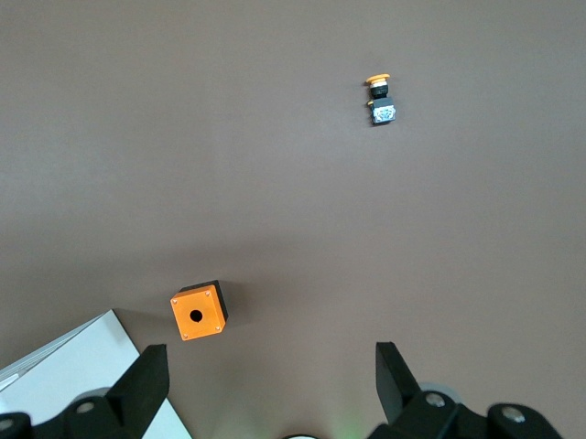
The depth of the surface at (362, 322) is 67.1 cm.
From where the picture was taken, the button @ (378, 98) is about 60.2 cm away.
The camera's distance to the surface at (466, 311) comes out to 66.6 cm.
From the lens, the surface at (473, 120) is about 62.0 cm away.
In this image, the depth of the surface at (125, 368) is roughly 61.9 cm.
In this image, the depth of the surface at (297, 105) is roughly 62.0 cm.
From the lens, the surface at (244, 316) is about 67.1 cm away.
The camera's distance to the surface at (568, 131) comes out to 62.1 cm.
